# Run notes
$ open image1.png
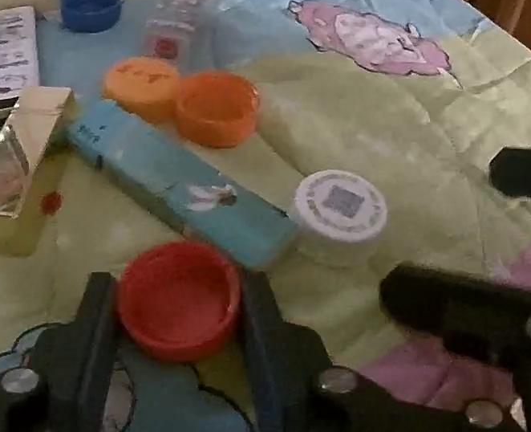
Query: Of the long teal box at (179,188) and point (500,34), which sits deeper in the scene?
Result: point (500,34)
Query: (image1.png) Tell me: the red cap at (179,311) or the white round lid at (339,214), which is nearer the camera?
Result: red cap
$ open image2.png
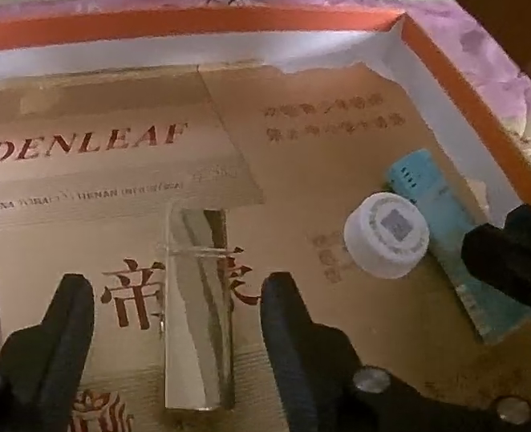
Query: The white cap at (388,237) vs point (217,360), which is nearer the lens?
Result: point (217,360)
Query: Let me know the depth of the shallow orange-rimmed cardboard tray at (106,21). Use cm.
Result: 18.4
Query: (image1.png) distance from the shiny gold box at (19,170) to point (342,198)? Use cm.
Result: 9.6
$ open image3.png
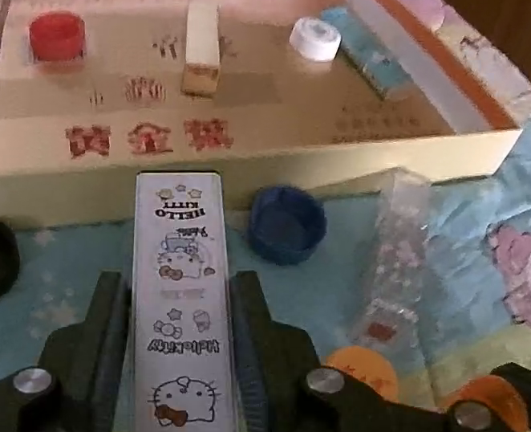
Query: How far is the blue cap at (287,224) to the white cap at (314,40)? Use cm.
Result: 13.5
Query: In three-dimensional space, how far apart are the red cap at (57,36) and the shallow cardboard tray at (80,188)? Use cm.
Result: 10.8
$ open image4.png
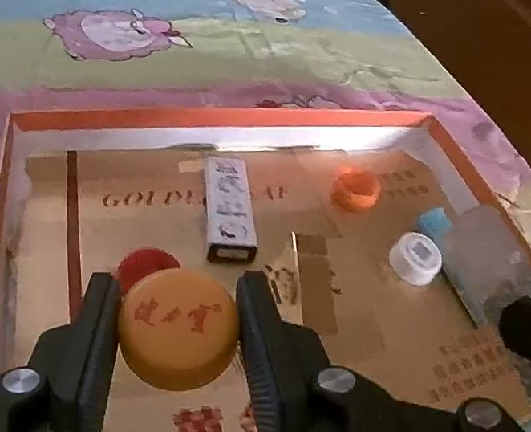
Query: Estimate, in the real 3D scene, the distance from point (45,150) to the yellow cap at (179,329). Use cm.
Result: 21.3
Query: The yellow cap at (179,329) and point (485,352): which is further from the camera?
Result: point (485,352)
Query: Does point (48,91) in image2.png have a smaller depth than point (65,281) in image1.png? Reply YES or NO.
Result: NO.
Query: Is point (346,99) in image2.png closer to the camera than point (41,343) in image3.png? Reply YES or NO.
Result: NO.
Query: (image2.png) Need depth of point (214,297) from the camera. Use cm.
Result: 13.3
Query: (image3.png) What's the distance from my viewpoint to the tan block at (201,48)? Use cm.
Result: 23.3
